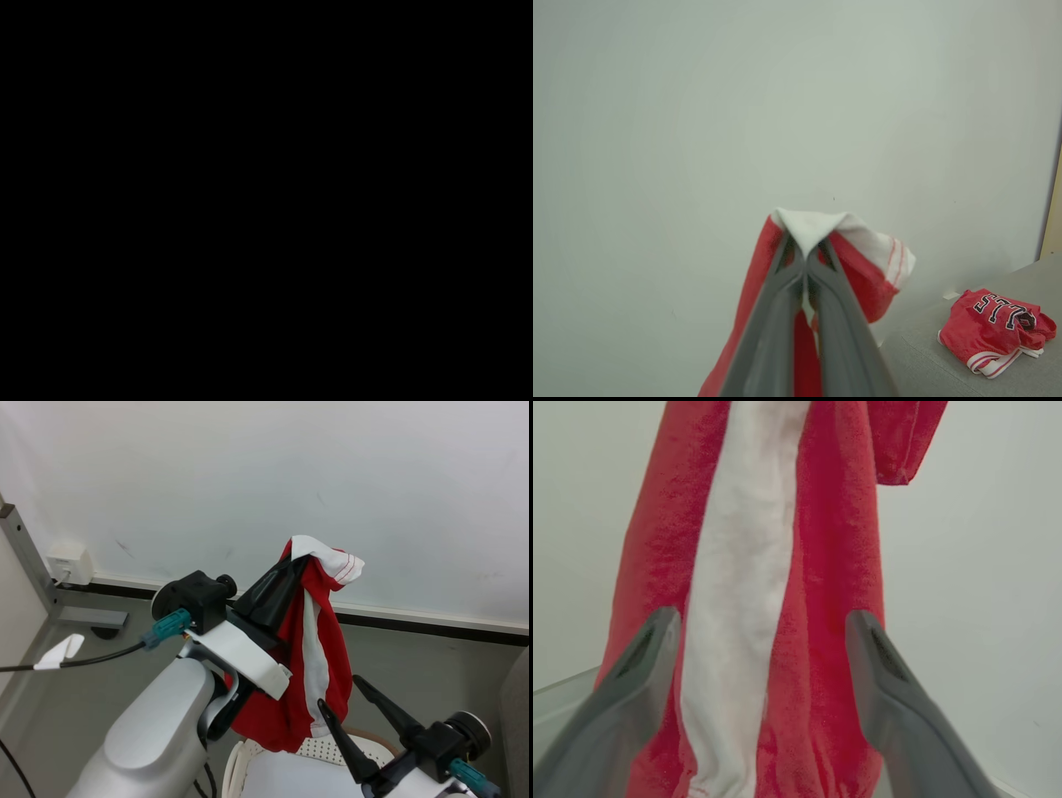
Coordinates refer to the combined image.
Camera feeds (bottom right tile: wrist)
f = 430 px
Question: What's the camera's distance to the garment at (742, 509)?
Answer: 11.9 cm.

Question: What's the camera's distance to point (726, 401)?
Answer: 12.2 cm.

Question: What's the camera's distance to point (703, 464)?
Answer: 12.3 cm.

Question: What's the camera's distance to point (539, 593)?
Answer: 67.0 cm.

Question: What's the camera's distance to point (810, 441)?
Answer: 12.7 cm.

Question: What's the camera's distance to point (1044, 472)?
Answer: 53.0 cm.

